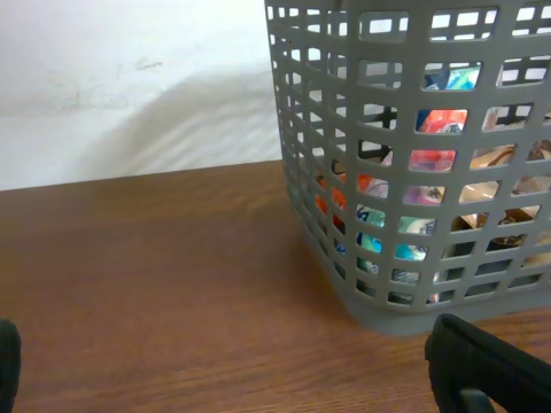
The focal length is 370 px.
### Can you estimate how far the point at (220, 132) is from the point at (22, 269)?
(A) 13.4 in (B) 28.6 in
(A)

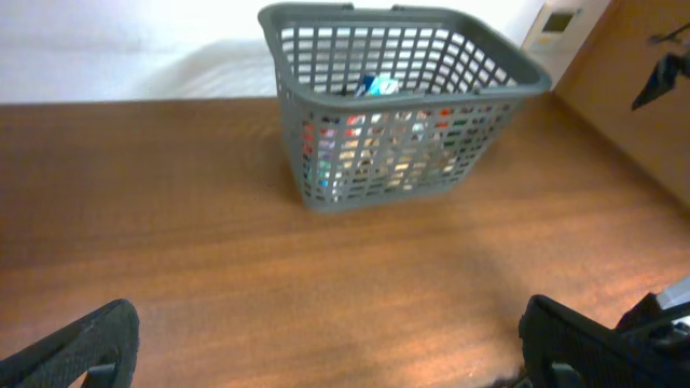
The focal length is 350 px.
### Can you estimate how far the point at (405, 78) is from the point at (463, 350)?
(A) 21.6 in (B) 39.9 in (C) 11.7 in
(A)

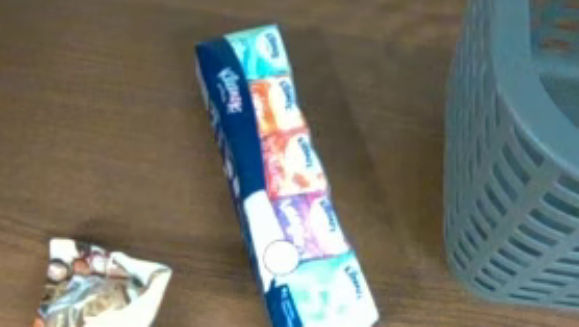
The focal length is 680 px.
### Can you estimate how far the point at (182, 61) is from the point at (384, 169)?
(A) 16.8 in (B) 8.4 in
(B)

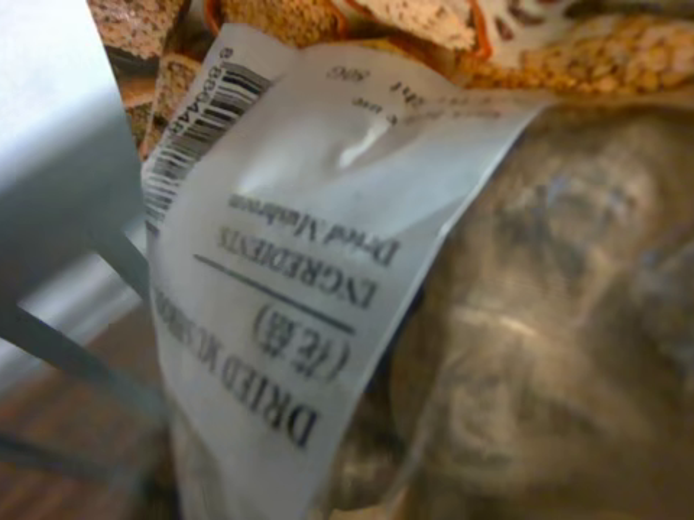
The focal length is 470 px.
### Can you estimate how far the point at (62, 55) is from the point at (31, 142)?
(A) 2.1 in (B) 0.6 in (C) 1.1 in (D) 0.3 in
(A)

